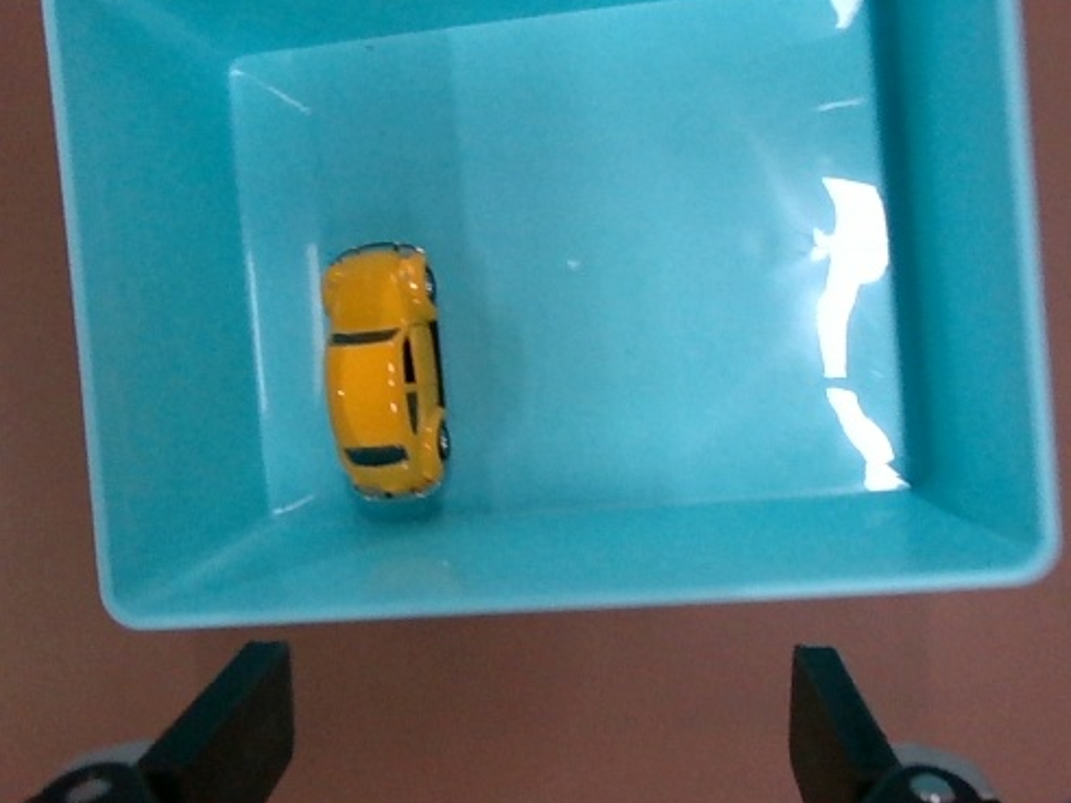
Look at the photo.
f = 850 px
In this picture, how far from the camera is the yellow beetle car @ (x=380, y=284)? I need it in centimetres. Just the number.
35.2
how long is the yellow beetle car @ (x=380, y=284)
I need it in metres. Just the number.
0.106
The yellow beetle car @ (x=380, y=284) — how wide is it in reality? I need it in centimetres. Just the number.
4.7
